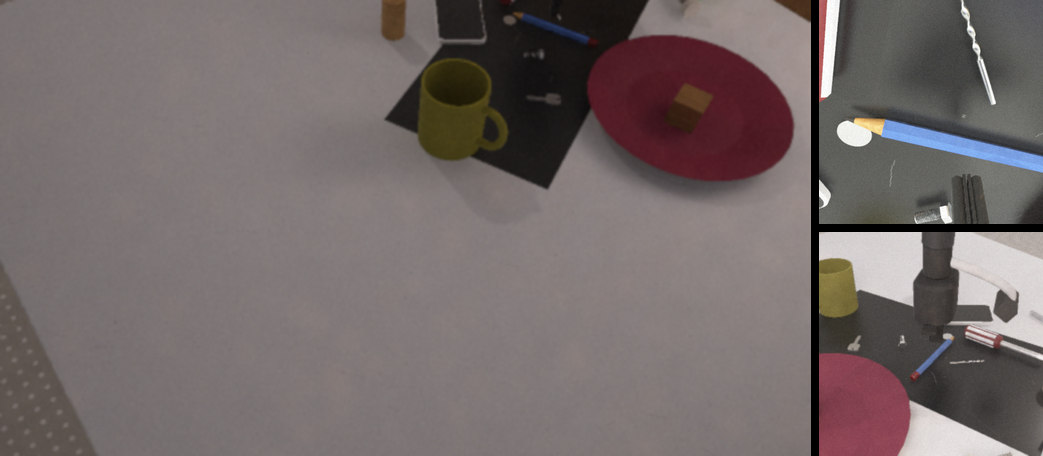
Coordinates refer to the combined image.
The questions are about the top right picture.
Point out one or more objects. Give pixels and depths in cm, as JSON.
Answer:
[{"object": "coin", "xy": [853, 134], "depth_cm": 13.2}, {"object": "pencil", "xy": [968, 146], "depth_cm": 12.5}, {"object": "bolt", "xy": [935, 214], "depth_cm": 16.5}]

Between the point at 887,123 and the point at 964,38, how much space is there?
0.183 ft

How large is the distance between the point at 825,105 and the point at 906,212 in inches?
4.11

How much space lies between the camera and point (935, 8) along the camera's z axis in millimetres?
94

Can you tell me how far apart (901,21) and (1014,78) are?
0.190 ft

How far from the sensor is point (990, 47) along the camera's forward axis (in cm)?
10.2

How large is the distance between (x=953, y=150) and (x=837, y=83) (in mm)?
68

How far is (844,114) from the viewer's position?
0.127m

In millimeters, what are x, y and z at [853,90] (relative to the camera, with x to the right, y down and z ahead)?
(-38, -11, 118)

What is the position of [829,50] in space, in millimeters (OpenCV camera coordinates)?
(-38, -23, 89)

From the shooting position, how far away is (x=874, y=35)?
0.332ft

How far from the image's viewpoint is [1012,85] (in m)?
0.113

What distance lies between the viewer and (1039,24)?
9.6cm

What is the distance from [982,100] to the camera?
0.388ft

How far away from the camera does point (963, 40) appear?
0.101 meters
